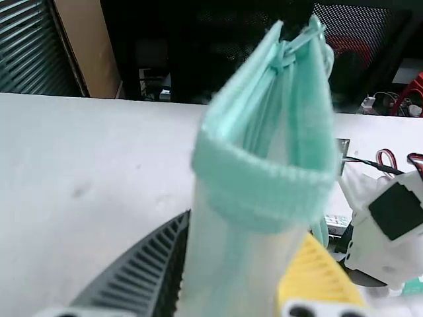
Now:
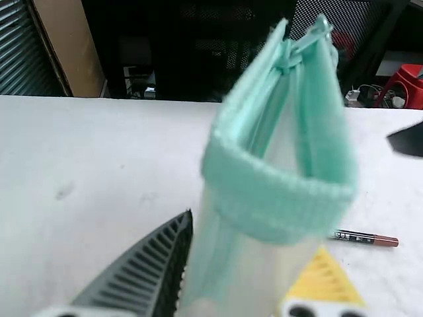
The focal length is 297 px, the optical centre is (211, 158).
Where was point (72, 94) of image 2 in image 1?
[89, 95]
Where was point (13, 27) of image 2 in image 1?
[35, 28]
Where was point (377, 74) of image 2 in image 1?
[393, 81]
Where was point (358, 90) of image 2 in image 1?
[373, 97]
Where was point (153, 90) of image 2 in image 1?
[168, 92]
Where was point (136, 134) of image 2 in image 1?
[152, 135]
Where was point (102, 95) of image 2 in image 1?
[117, 96]
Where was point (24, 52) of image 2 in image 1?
[44, 52]
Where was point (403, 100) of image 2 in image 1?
[420, 109]
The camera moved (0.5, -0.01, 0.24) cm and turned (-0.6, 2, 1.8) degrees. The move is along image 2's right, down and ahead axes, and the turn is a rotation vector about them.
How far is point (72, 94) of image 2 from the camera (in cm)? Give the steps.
Same point in image 1: (89, 95)
Lens distortion: small
Corrected for the turn = (89, 95) rotated by (0.6, -2, -1.8) degrees = (74, 95)
Disparity in x = 74 - 72 = 2 px, too small to triangulate
Estimated depth ≈ 98.0 cm
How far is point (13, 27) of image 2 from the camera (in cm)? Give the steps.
Same point in image 1: (35, 28)
Lens distortion: small
Corrected for the turn = (35, 28) rotated by (0.6, -2, -1.8) degrees = (16, 27)
Disparity in x = 16 - 13 = 3 px, too small to triangulate
Estimated depth ≈ 76.6 cm
